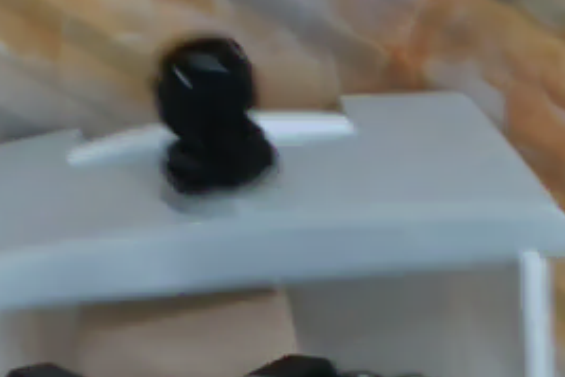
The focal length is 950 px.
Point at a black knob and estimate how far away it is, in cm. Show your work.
Position in the image: (221, 155)
Opposite edges: (197, 38), (223, 189)
Apparent size = sqrt((223 - 197)**2 + (189 - 38)**2) = 153 px
Real size ~ 3.8 cm
Depth = focal length * real size / apparent size = 950 * 3.8 / 153 = 23.6 cm
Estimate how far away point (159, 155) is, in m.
0.274
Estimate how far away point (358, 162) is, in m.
0.252
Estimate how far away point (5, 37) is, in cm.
30.9
